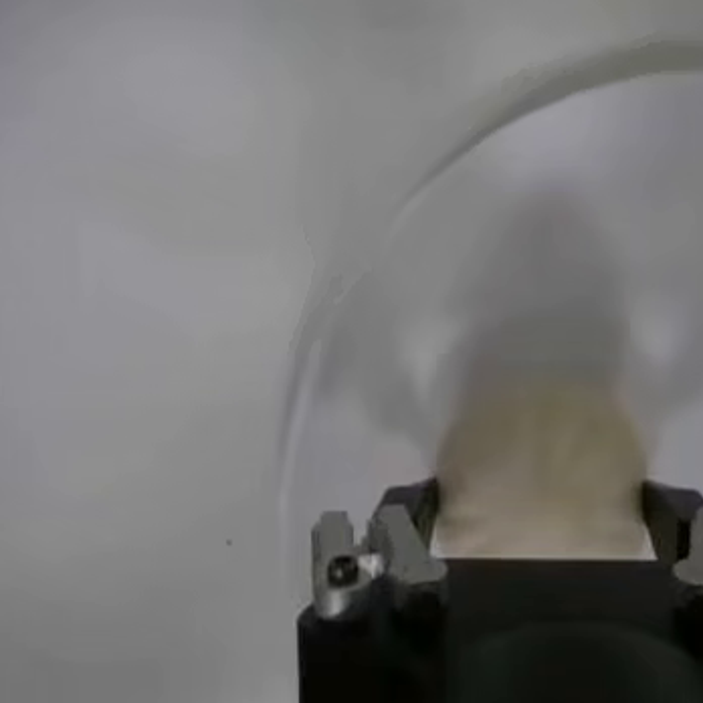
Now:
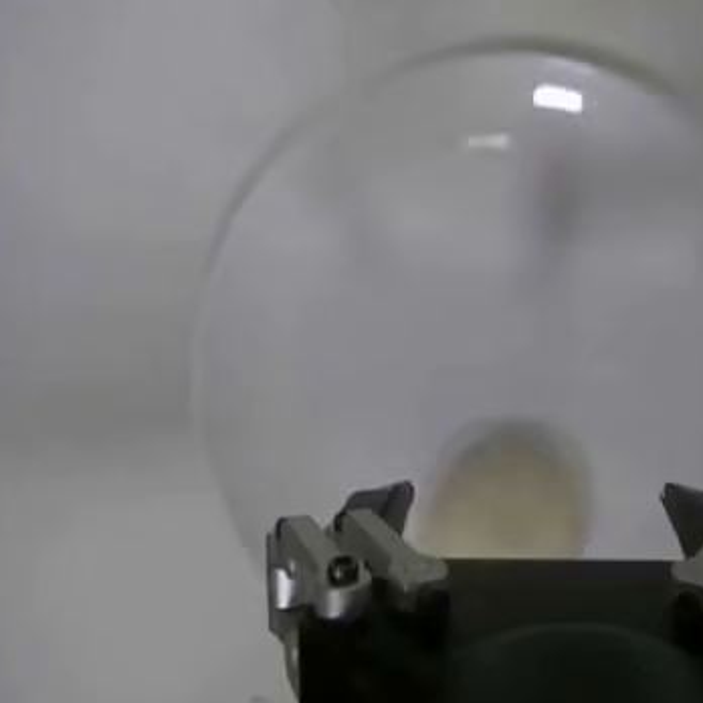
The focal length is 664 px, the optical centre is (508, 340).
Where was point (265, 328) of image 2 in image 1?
[364, 500]
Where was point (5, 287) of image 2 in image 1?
[41, 485]
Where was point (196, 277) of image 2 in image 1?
[271, 444]
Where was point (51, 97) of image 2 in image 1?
[68, 240]
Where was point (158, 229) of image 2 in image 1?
[217, 388]
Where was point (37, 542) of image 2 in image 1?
out of view
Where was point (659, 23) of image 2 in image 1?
out of view
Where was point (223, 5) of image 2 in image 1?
[262, 91]
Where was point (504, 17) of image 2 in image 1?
[619, 53]
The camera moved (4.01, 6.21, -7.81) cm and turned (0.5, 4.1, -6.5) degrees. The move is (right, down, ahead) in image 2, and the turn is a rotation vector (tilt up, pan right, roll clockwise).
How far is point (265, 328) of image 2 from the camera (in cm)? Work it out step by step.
Match in image 1: (364, 500)
Lens distortion: small
Corrected for the turn = (364, 500) rotated by (-0.5, -4.1, 6.5) degrees = (295, 489)
Disparity in y = 489 − 328 = 161 px
Pixels from centre = 489 − 340 = 149 px
Depth = (focal length × move down − pixels from centre × move ahead) / disparity = (664 × 6.21 − 149 × (-7.81)) / 161 = (4123.44 − (-1163.69)) / 161 = 5287.13 / 161 = 32.8 cm
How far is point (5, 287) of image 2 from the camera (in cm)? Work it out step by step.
Match in image 1: (41, 485)
Lens distortion: small
Corrected for the turn = (41, 485) rotated by (-0.5, -4.1, 6.5) degrees = (-50, 440)
Disparity in y = 440 − 287 = 153 px
Pixels from centre = 440 − 340 = 100 px
Depth = (focal length × move down − pixels from centre × move ahead) / disparity = (664 × 6.21 − 100 × (-7.81)) / 153 = (4123.44 − (-781)) / 153 = 4904.44 / 153 = 32.1 cm
